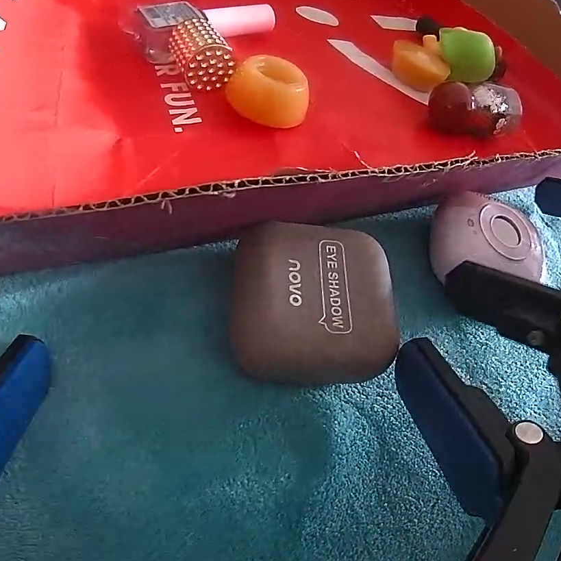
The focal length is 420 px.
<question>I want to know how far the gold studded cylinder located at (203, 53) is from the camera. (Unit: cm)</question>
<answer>That's 17.7 centimeters.</answer>
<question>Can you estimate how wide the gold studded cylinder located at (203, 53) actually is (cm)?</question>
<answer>Around 2.4 centimeters across.</answer>
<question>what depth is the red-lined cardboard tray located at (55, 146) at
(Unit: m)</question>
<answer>I'd say 0.139 meters.</answer>
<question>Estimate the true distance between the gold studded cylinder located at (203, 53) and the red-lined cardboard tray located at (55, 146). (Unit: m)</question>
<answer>Roughly 0.080 meters in a straight line.</answer>
